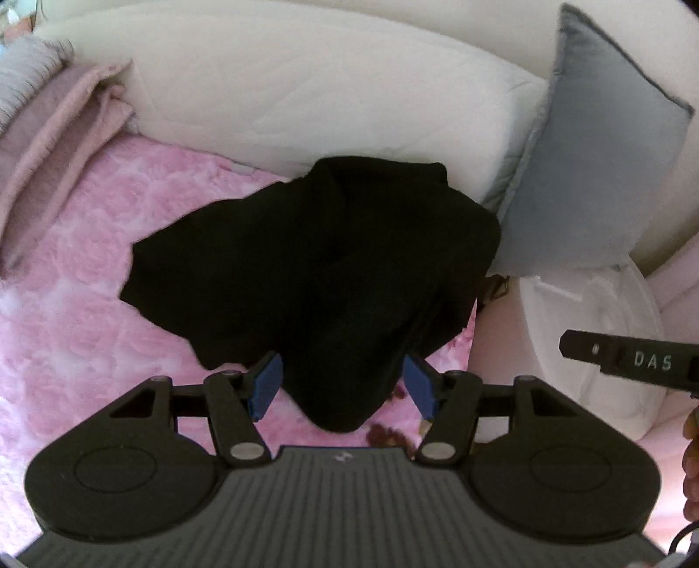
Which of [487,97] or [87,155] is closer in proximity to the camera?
[487,97]

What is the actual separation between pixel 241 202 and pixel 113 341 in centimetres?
26.7

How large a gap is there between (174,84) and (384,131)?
380 mm

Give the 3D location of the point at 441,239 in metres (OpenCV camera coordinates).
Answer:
(0.117, -0.055, 0.362)

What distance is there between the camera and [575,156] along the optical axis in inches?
12.27

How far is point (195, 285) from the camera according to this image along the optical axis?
0.38 m

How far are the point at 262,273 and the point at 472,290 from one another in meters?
0.26

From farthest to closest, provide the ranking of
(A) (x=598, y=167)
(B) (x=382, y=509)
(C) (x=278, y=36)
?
(C) (x=278, y=36) → (A) (x=598, y=167) → (B) (x=382, y=509)

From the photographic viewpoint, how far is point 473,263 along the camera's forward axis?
0.38 metres

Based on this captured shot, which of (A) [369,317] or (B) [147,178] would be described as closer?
(A) [369,317]

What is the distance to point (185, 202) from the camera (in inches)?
19.05

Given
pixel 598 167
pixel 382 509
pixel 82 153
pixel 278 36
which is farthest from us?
pixel 82 153

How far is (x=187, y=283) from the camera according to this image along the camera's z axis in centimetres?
37.8

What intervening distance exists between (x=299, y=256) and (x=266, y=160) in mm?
225

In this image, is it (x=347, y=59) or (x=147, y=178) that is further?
(x=147, y=178)

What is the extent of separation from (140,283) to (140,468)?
0.42 meters

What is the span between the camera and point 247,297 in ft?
1.18

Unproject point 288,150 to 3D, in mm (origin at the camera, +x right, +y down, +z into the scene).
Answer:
(-79, -208, 465)

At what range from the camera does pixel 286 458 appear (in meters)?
0.06

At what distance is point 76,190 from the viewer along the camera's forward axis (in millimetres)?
473

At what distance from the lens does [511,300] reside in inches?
19.01

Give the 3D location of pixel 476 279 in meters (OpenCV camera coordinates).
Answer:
(0.177, -0.009, 0.399)

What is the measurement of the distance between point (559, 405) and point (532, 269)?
455 millimetres
